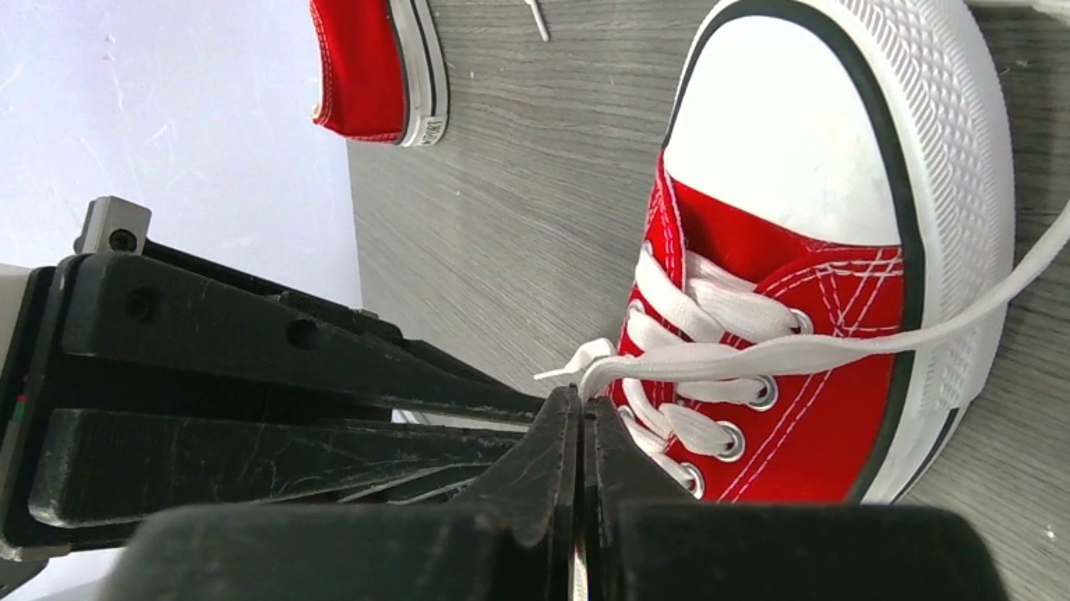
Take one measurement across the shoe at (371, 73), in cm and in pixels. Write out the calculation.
True span ≈ 6.6 cm
Edge pixels: (322, 73), (445, 73)
Apparent span = 445 − 322 = 123 px
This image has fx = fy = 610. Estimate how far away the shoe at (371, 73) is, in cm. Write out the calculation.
Distance from the camera = focal length × true span / apparent span = 610 × 6.6 / 123 = 32.7 cm
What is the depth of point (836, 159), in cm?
11.5
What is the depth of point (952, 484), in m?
0.150
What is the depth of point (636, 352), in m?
0.167
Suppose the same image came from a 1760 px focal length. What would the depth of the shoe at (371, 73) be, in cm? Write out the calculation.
Distance from the camera = focal length × true span / apparent span = 1760 × 6.6 / 123 = 94.4 cm
